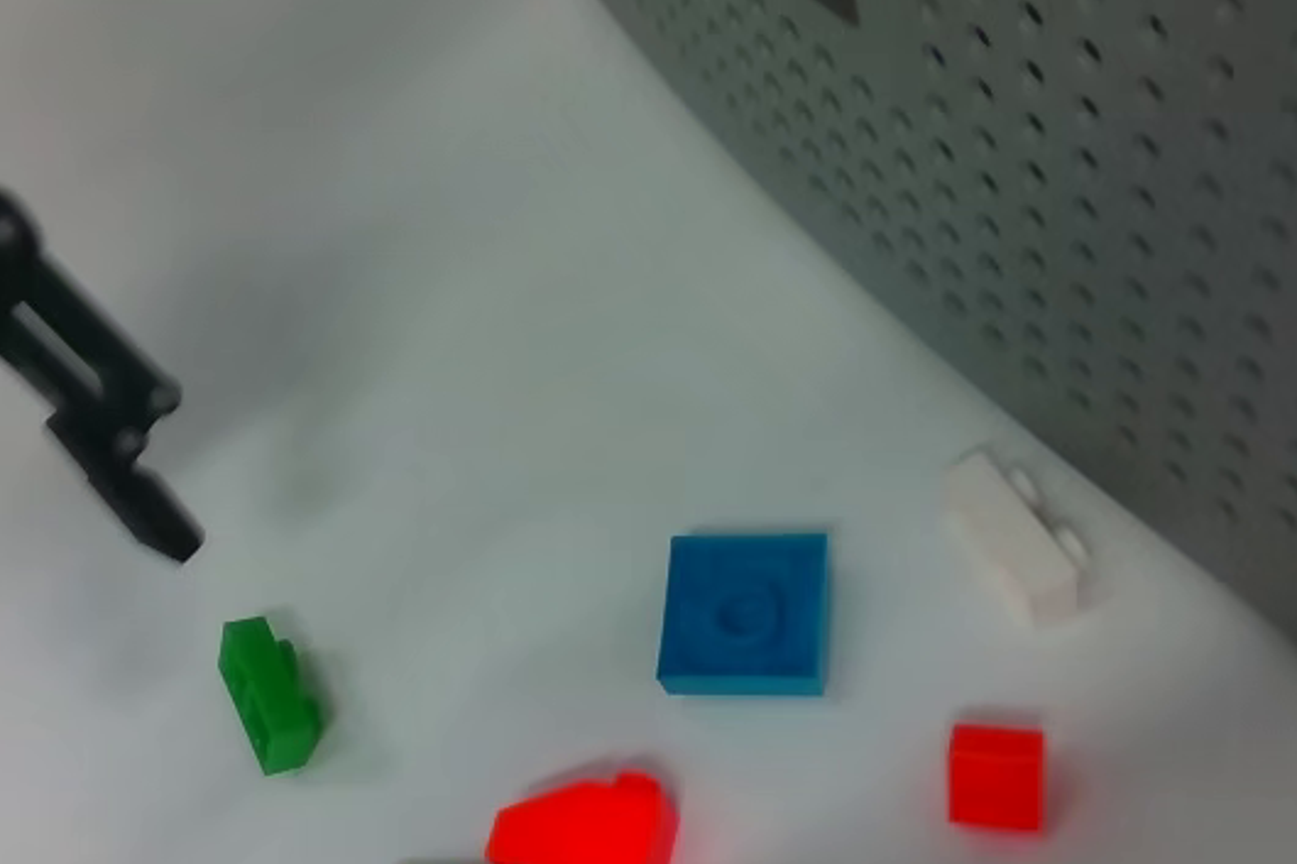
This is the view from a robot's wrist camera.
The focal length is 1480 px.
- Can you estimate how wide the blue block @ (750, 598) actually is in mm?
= 32
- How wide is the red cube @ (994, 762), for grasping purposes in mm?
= 16
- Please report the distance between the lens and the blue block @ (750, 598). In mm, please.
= 296
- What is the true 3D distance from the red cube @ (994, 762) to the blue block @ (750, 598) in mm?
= 57
